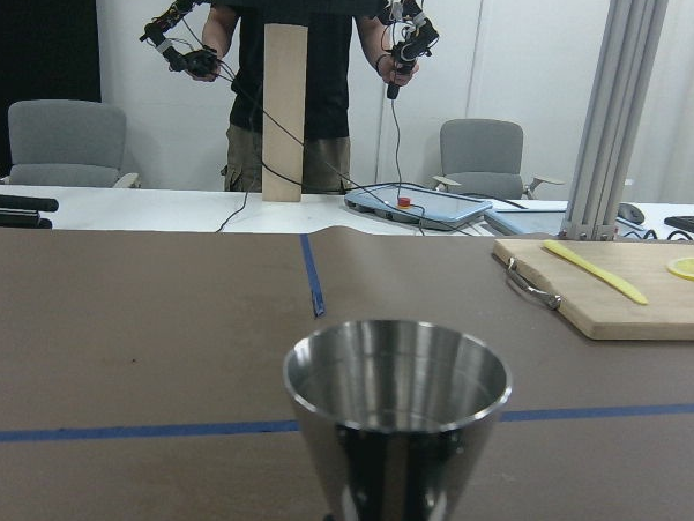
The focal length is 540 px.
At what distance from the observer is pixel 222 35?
3.788ft

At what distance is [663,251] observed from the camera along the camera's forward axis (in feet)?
2.490

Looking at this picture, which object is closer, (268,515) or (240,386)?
(268,515)

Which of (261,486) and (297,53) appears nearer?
(261,486)

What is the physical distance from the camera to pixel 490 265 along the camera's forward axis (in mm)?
731

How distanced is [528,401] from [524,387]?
0.020 m

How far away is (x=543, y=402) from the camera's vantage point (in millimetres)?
424

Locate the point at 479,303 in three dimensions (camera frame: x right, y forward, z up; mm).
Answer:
(147, 595, -47)

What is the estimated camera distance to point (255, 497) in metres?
0.321

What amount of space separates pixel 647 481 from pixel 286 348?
299 mm

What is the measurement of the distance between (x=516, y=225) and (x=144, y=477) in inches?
35.84

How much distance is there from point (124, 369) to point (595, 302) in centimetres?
46.7

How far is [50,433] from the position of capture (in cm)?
37.3

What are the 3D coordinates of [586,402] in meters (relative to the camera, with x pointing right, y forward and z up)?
(0.188, 0.424, -0.112)

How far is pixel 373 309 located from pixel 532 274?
21.3 cm

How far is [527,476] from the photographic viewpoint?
343 mm

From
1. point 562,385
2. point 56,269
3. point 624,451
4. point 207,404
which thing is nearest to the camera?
point 624,451

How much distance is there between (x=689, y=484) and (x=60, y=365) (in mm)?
480

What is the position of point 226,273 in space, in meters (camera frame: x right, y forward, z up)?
(-0.148, 0.660, -0.016)

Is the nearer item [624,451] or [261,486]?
[261,486]

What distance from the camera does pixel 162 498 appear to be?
31.8 centimetres

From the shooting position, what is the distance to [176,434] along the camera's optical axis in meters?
0.375

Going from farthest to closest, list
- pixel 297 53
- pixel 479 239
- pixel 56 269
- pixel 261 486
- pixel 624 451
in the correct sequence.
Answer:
1. pixel 297 53
2. pixel 479 239
3. pixel 56 269
4. pixel 624 451
5. pixel 261 486
